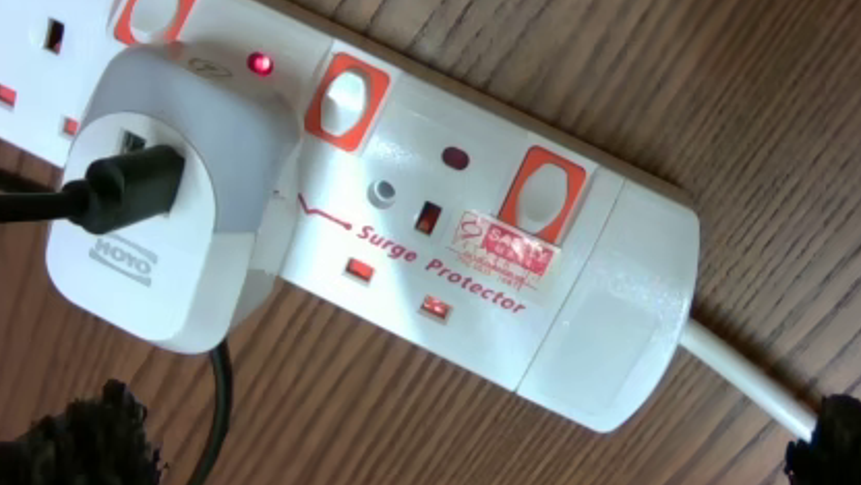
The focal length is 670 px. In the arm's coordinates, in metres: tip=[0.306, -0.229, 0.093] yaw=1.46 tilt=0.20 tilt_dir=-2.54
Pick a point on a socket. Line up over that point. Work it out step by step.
Socket: pixel (454, 226)
Where the gripper would land: (530, 239)
Gap right in the picture ≈ -0.019 m
Gap up in the picture ≈ 0.002 m
Picture right, in the arm's axes = (cos(yaw), sin(yaw)) = (cos(1.46), sin(1.46)) = (0.111, 0.994)
Picture up, in the arm's axes = (-sin(yaw), cos(yaw)) = (-0.994, 0.111)
Move = gap right × picture right + gap up × picture up = -0.019 × (0.111, 0.994) + 0.002 × (-0.994, 0.111) = (-0.004, -0.019) m
Target = tip + move = (0.306, -0.229) + (-0.004, -0.019) = (0.302, -0.248) m
Length of the move = √((-0.004)² + (-0.019)²) = 0.019 m
Lined up already (within 0.02 m)? 0.019 < 0.02, so yes
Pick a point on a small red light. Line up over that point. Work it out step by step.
Small red light: pixel (261, 65)
Where the gripper would land: (530, 239)
Gap right in the picture ≈ -0.070 m
Gap up in the picture ≈ 0.041 m
Picture right, in the arm's axes = (cos(yaw), sin(yaw)) = (cos(1.46), sin(1.46)) = (0.111, 0.994)
Picture up, in the arm's axes = (-sin(yaw), cos(yaw)) = (-0.994, 0.111)
Move = gap right × picture right + gap up × picture up = -0.070 × (0.111, 0.994) + 0.041 × (-0.994, 0.111) = (-0.049, -0.065) m
Target = tip + move = (0.306, -0.229) + (-0.049, -0.065) = (0.257, -0.294) m
Length of the move = √((-0.049)² + (-0.065)²) = 0.081 m
Lined up already (within 0.02 m)? 0.081 ≥ 0.02, so no
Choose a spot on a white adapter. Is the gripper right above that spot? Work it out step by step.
White adapter: pixel (166, 226)
Where the gripper would land: (530, 239)
Gap right in the picture ≈ -0.078 m
Gap up in the picture ≈ 0.009 m
Picture right, in the arm's axes = (cos(yaw), sin(yaw)) = (cos(1.46), sin(1.46)) = (0.111, 0.994)
Picture up, in the arm's axes = (-sin(yaw), cos(yaw)) = (-0.994, 0.111)
Move = gap right × picture right + gap up × picture up = -0.078 × (0.111, 0.994) + 0.009 × (-0.994, 0.111) = (-0.018, -0.077) m
Target = tip + move = (0.306, -0.229) + (-0.018, -0.077) = (0.288, -0.306) m
Length of the move = √((-0.018)² + (-0.077)²) = 0.079 m
Lined up (within 0.02 m)? 0.079 ≥ 0.02, so no
